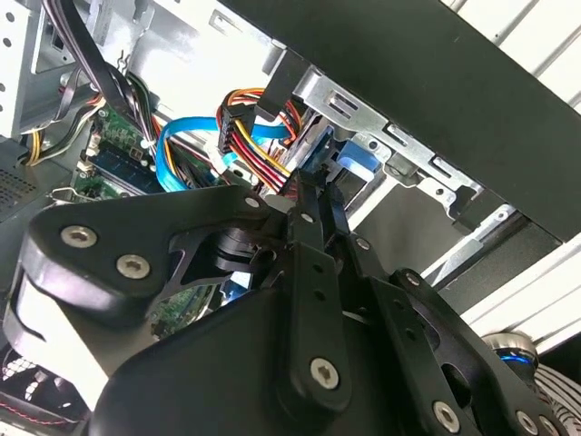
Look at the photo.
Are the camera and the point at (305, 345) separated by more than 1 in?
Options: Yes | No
Yes
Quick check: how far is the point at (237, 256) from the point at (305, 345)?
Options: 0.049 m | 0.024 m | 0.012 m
0.049 m
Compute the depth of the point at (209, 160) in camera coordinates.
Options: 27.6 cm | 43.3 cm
27.6 cm
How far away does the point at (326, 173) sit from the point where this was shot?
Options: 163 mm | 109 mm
163 mm
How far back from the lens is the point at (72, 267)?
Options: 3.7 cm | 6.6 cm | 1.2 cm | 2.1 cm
6.6 cm
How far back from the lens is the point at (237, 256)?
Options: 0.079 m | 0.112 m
0.112 m
